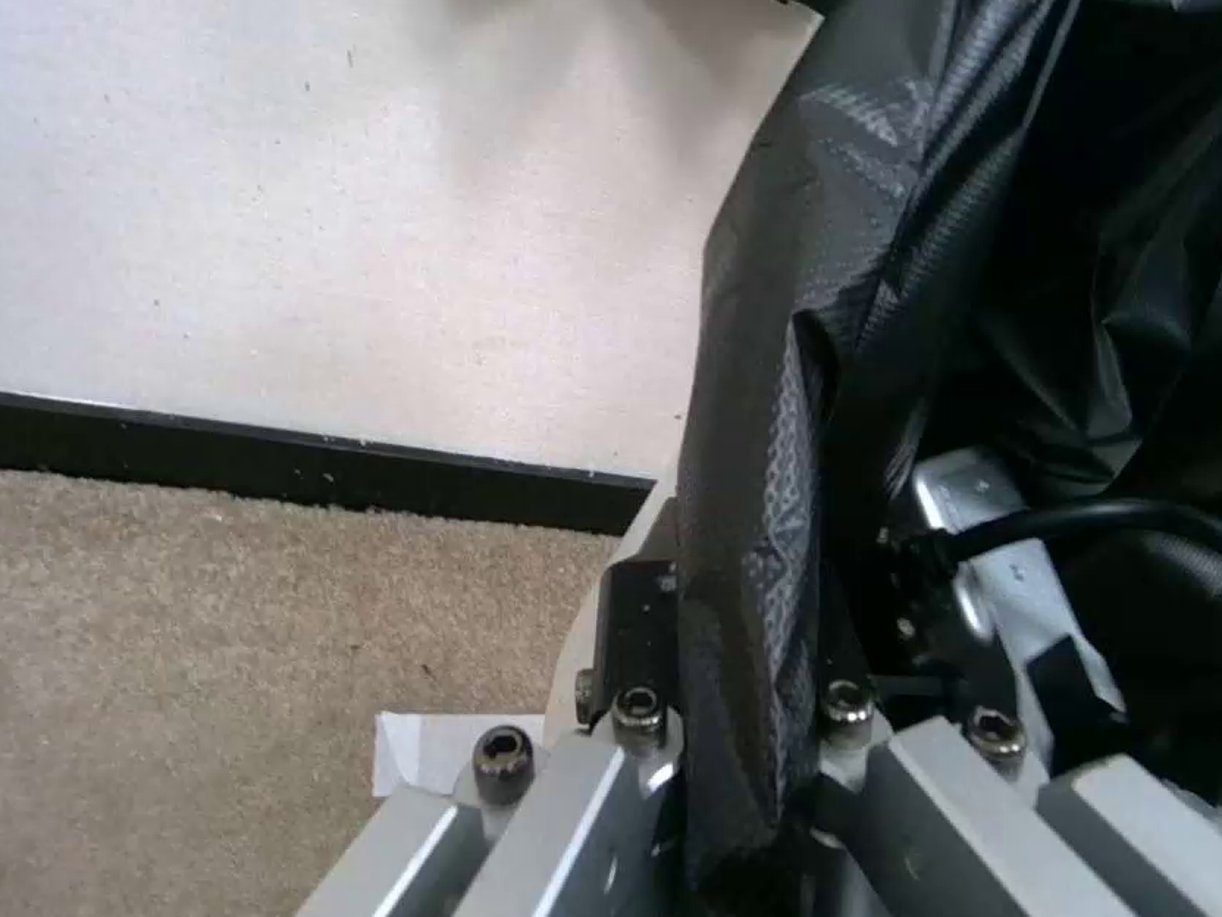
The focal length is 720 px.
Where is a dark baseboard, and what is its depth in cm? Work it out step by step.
Location: (240, 450)
Edges: (290, 501), (299, 433)
Apparent span = √((299 - 290)² + (501 - 433)²) = 69 px
Actual span ≈ 5.3 cm
Distance from the camera = focal length · actual span / apparent span = 720 · 5.3 / 69 = 55.3 cm
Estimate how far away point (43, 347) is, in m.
0.50
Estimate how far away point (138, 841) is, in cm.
43.2
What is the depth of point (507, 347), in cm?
56.9
